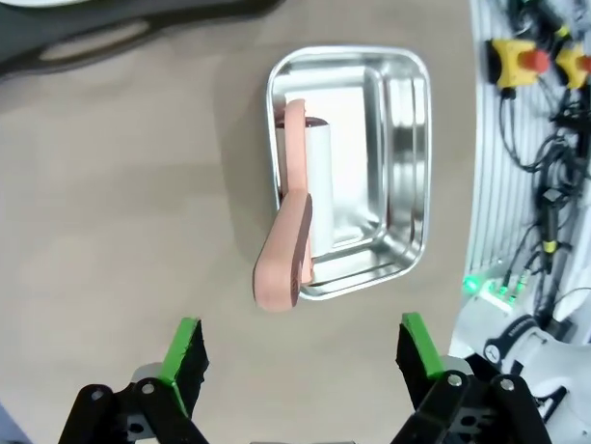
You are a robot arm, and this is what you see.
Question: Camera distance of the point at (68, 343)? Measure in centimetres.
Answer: 26.7

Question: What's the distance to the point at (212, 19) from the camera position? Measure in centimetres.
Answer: 20.4

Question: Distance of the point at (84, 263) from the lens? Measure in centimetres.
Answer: 25.2

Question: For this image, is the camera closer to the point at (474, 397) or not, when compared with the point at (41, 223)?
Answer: yes

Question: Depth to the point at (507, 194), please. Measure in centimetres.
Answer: 59.4

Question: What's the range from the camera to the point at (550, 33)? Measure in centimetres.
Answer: 48.4

